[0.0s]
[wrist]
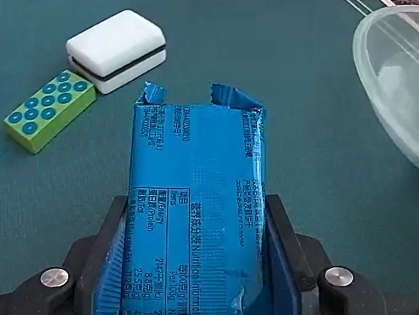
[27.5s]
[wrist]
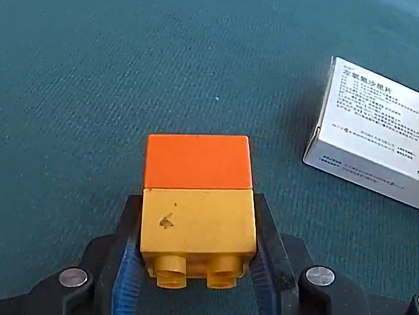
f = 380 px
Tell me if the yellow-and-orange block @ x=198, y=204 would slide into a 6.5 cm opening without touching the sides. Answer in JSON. {"result": true}
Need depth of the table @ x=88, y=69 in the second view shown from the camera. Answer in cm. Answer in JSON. {"result_cm": 19.0}
